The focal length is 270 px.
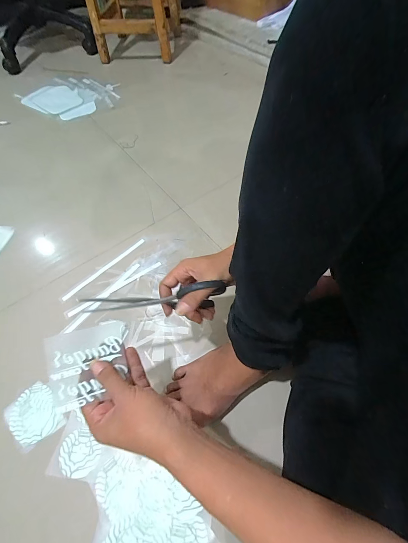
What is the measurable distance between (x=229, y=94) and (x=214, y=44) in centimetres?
41.0

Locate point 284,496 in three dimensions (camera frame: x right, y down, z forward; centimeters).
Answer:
(7.5, 21.0, 25.2)

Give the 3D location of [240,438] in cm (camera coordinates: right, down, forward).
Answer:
(6.0, 27.4, 44.4)

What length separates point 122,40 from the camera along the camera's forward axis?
1171 millimetres

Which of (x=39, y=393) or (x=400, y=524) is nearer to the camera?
(x=400, y=524)

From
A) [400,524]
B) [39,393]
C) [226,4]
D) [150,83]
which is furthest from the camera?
[226,4]

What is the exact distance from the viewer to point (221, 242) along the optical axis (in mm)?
647

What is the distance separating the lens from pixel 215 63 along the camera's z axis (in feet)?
3.635

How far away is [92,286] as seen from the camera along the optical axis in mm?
590

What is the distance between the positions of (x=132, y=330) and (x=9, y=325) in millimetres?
276

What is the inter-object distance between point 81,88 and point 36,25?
40.3 centimetres

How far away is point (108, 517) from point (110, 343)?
269mm

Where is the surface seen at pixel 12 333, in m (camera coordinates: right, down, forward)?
(-0.411, 0.133, 0.581)

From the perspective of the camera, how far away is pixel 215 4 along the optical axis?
1.201m

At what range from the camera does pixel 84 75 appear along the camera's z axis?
1080mm

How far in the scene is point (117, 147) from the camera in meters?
0.856

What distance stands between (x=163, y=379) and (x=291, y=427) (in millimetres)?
352

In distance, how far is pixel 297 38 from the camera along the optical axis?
18.0cm

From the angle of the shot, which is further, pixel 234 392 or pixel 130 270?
pixel 130 270

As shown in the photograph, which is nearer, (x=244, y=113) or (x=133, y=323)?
(x=133, y=323)

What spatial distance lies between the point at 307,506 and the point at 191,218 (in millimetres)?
583

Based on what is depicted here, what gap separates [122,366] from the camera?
352 millimetres

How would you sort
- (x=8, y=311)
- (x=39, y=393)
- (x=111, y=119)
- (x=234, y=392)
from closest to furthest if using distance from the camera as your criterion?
(x=234, y=392) → (x=39, y=393) → (x=8, y=311) → (x=111, y=119)
